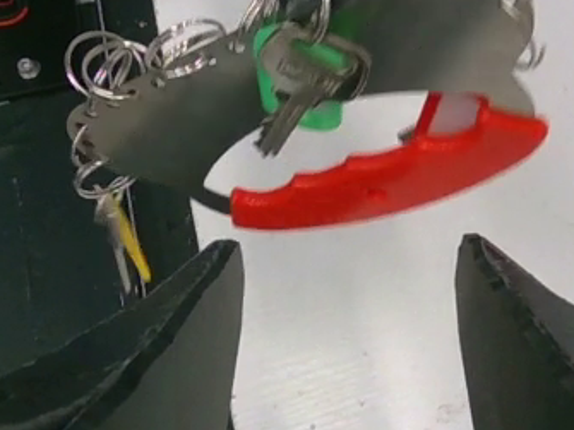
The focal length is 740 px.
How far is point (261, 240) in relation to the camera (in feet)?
1.466

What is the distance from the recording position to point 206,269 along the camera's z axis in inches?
4.90

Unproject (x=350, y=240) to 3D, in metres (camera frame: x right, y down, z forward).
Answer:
(0.039, 0.015, 0.444)

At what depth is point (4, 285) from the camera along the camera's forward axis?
0.444m

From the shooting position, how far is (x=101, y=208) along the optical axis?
0.450 metres

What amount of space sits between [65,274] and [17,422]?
0.392 meters

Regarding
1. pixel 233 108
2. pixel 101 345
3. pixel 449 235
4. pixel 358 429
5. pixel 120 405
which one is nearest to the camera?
pixel 120 405

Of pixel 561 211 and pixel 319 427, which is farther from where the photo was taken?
pixel 561 211

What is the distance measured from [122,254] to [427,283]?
180 mm

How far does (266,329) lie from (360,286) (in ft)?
0.195

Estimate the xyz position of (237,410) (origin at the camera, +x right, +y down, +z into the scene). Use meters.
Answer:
(-0.026, 0.106, 0.416)

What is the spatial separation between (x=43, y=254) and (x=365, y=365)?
0.198m

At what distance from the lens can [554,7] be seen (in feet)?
1.613

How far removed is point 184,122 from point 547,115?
33.9cm

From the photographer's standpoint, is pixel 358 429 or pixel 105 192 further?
pixel 105 192

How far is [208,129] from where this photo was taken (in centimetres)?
19.4

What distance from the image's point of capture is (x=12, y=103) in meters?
0.482

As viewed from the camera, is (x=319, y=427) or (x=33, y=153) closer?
(x=319, y=427)

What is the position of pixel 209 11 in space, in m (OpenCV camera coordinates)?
(-0.051, -0.139, 0.502)

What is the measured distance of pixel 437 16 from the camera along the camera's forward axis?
0.166 metres

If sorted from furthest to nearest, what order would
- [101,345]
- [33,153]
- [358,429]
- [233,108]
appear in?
[33,153]
[358,429]
[233,108]
[101,345]

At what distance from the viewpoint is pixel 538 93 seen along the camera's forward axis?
47.0 cm

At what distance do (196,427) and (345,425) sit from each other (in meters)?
0.318
